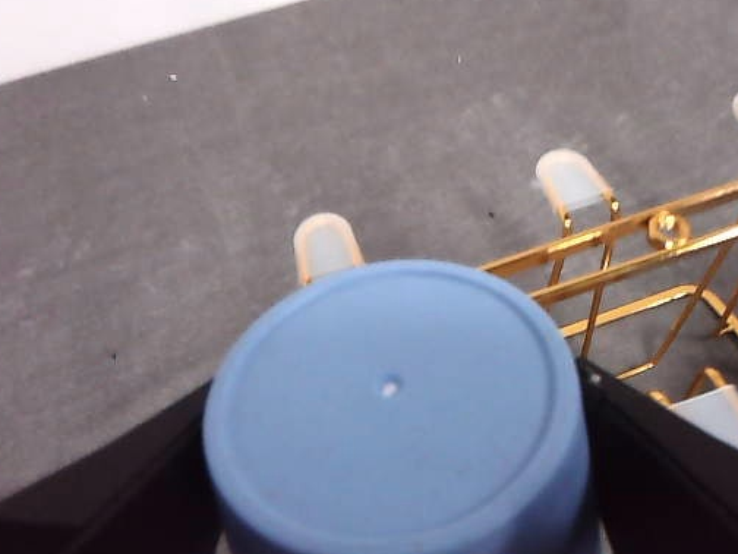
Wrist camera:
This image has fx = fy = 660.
The camera sees the point at (460, 362) at a depth of 4 inches.
The camera sees the point at (374, 548) at a depth of 3 inches.
The camera sees the point at (6, 431) at a depth of 14 inches.
The camera sees the point at (314, 273) at a depth of 8 inches.
